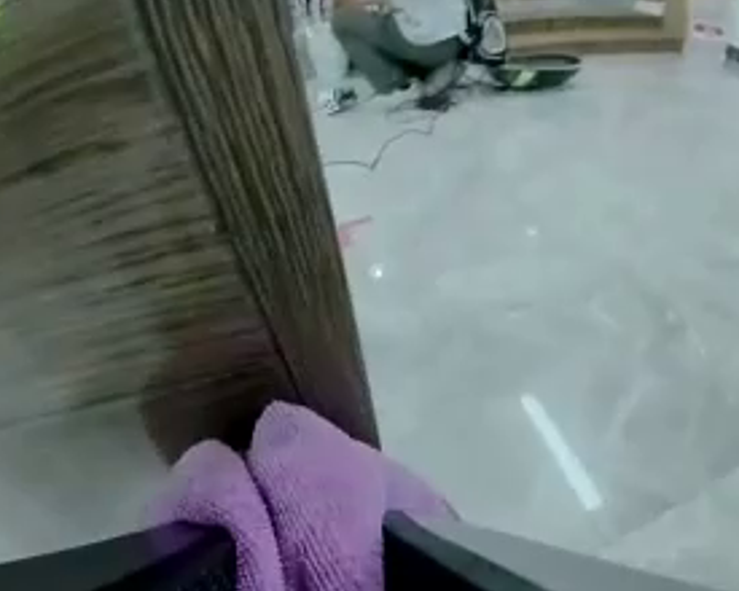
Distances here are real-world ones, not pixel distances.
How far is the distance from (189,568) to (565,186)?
1156 millimetres

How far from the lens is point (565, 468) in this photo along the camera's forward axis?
1.665 feet

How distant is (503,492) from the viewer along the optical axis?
49.7cm

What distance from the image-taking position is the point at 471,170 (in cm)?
112.9

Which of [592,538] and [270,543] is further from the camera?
[592,538]

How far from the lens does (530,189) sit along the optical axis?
3.368ft

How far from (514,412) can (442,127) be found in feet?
3.655

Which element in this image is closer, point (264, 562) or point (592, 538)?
point (264, 562)

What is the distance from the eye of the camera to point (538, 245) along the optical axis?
0.854m

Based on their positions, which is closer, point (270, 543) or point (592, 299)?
point (270, 543)

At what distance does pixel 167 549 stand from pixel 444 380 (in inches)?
23.52

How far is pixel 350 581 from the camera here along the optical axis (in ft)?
0.285

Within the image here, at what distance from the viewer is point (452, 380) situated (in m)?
0.636

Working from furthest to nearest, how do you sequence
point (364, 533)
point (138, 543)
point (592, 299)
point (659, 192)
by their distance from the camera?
point (659, 192) → point (592, 299) → point (364, 533) → point (138, 543)

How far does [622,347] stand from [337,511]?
27.35 inches

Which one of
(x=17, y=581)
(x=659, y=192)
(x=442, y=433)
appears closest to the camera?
(x=17, y=581)

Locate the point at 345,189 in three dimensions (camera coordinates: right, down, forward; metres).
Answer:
(-0.066, -0.304, 1.142)

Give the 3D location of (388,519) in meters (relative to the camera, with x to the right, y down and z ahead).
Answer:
(0.006, 0.058, 0.096)

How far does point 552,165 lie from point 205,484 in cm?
124.4

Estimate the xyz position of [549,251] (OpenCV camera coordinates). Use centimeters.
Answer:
(38.2, -9.5, 83.7)

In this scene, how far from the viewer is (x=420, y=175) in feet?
3.742

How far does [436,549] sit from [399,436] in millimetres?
516

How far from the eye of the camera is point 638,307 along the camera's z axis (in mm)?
693
